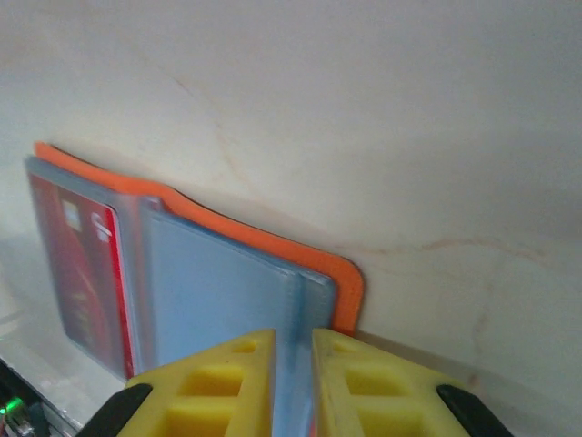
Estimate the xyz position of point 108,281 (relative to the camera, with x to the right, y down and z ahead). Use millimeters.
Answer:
(-75, 26, 148)

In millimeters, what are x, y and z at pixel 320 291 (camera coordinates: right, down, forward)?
(8, 19, 92)

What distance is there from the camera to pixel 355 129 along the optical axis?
0.255ft

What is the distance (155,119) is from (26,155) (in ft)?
0.318

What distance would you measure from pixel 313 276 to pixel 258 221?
2.2 centimetres

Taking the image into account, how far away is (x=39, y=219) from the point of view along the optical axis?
0.542 ft

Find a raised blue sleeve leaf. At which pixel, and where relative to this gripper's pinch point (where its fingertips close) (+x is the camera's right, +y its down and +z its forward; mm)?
(309, 291), offset (4, -14, 0)

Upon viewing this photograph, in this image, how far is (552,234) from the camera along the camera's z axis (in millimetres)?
65

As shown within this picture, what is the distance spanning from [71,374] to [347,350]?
9.27 inches

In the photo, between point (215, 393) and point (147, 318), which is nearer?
point (215, 393)

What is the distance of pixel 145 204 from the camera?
120 millimetres

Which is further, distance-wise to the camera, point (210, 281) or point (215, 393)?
point (210, 281)

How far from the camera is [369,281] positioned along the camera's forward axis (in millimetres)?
89

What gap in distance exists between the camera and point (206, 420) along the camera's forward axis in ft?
0.198

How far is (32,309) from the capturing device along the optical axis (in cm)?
23.5

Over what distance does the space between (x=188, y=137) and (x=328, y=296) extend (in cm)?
6.1

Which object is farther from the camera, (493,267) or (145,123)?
(145,123)

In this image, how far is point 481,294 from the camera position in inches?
2.96
